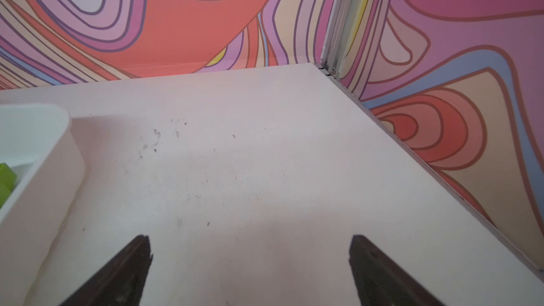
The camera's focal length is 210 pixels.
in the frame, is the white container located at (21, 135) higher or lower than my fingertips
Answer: higher
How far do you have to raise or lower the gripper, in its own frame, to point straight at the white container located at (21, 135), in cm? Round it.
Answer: 2 cm down
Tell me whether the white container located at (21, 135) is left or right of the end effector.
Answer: left
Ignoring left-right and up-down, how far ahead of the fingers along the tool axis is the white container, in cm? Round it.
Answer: 13 cm
